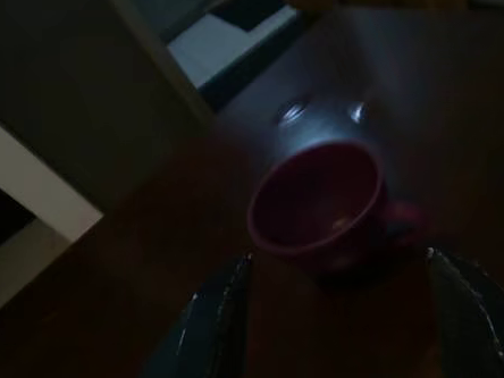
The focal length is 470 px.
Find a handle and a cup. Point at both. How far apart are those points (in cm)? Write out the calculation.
Handle: pixel (405, 221), depth ≈ 27.5 cm
Cup: pixel (322, 212), depth ≈ 33.3 cm
Gap across the image ≈ 4.6 cm
Depth gap = 33.3 - 27.5 = 5.8 cm
Distance = sqrt(gap across the image^2 + depth gap^2) = sqrt(4.6^2 + 5.8^2) = 7.4 cm
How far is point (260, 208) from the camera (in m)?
0.312
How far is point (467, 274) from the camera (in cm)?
9.2
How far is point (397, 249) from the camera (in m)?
0.302
